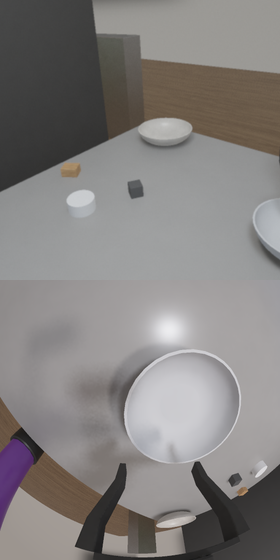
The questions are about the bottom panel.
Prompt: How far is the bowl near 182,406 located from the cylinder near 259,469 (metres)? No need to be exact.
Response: roughly 0.37 meters

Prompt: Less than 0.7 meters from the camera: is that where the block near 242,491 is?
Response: yes

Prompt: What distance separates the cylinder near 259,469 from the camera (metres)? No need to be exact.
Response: roughly 0.25 meters

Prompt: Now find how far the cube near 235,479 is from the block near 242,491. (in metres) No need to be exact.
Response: roughly 0.19 meters

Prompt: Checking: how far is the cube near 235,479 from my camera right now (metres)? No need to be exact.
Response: roughly 0.26 meters

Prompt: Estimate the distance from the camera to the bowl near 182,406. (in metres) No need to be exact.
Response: roughly 0.17 meters

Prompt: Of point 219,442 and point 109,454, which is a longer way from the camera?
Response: point 109,454

